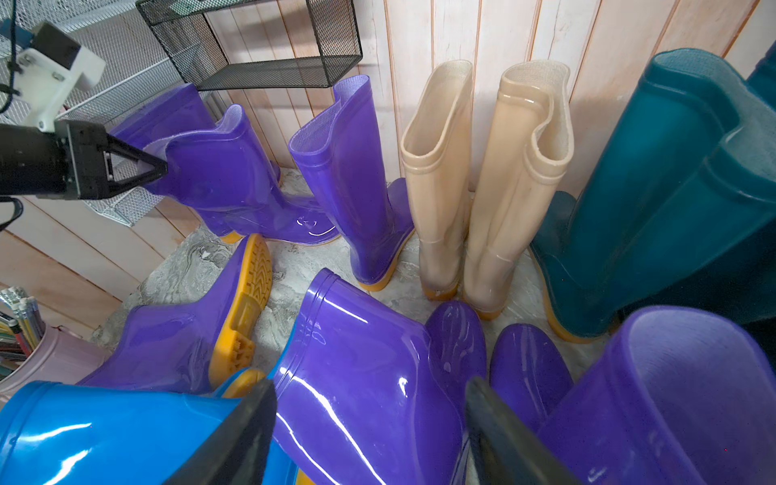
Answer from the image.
left-right and up-down from the gripper axis to the beige boot near 529,150:
Right by 4.4 in, then up by 2.1 in.
gripper centering move for the purple rain boot near 335,145:
Left by 1.7 in, then up by 1.7 in.
the purple rain boot near 335,145 depth from viewpoint:
11.4 in.
gripper tip distance to the glossy purple rubber boot near 370,376:
6.1 in.
